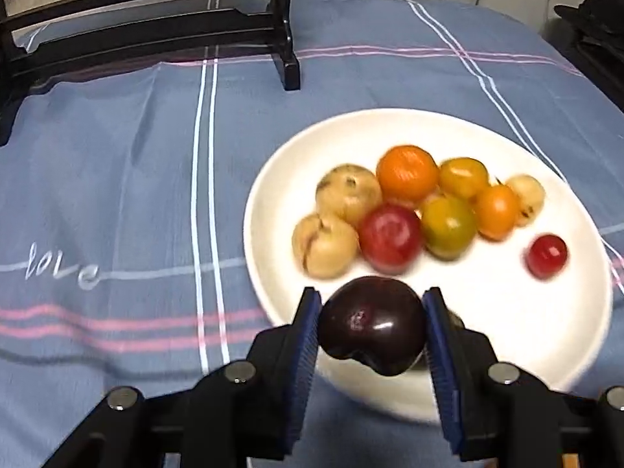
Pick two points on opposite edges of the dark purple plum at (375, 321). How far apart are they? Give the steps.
Real size ≈ 2.7 cm
Opposite edges: (360, 363), (391, 278)
Size in the image = √((391 − 360)² + (363 − 278)²) = 90 px
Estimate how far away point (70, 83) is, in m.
0.347
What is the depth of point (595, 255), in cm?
26.1
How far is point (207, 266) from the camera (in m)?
0.240
